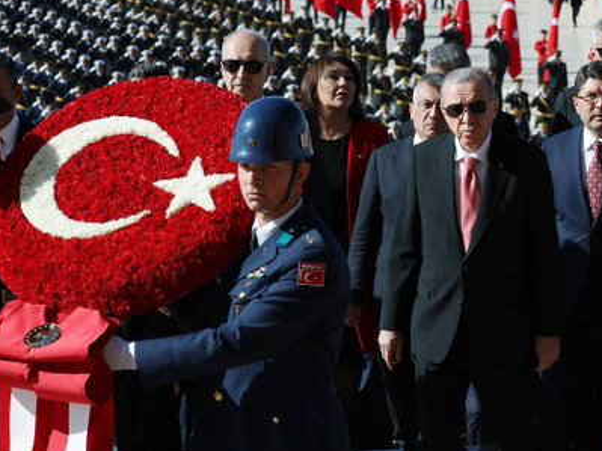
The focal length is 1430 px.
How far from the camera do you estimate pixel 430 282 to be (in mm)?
4623

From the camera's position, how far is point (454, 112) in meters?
4.56

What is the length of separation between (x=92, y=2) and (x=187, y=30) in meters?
4.30

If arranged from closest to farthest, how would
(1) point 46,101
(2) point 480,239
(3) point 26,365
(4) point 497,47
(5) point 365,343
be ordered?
(3) point 26,365 → (2) point 480,239 → (5) point 365,343 → (1) point 46,101 → (4) point 497,47

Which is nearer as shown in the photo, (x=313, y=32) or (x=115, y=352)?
(x=115, y=352)

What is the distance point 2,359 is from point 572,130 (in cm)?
282

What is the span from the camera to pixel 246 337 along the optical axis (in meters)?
3.31

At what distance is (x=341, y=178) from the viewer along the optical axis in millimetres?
5642

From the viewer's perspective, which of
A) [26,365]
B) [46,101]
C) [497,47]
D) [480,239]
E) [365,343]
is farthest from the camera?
[497,47]

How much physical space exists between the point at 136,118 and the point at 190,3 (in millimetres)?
31438

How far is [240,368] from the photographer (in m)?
3.48

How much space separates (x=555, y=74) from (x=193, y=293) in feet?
70.6

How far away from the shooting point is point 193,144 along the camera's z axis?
3630mm

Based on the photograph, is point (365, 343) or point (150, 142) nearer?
point (150, 142)

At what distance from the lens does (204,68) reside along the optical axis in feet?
85.5

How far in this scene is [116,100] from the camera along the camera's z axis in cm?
380

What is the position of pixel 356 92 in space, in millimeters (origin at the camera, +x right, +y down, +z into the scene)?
(221, -527, 5654)

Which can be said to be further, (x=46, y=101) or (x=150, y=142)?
(x=46, y=101)

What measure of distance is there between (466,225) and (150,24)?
27.7 meters

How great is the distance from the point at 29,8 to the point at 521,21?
12551 mm

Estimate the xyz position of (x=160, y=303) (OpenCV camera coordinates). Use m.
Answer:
(-0.34, 0.19, 3.47)

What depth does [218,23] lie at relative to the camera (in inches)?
1246

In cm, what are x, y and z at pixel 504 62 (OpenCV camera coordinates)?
(397, -318, 2774)
